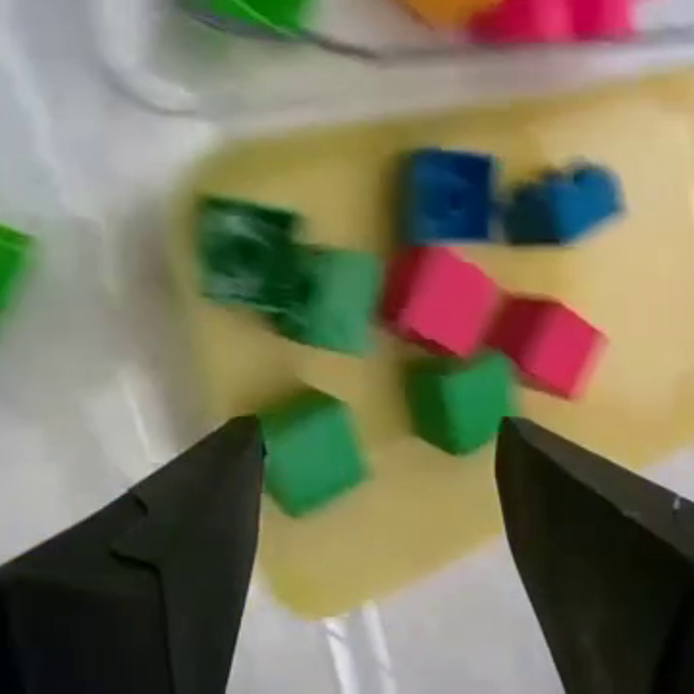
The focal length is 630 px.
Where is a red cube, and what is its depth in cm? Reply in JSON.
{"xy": [440, 297], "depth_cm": 22.1}
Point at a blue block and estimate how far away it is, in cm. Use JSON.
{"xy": [448, 176], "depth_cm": 22.8}
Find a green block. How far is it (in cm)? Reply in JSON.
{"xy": [461, 392], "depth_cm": 22.7}
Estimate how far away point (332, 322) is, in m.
0.202
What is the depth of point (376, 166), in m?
0.236
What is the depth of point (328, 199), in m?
0.230
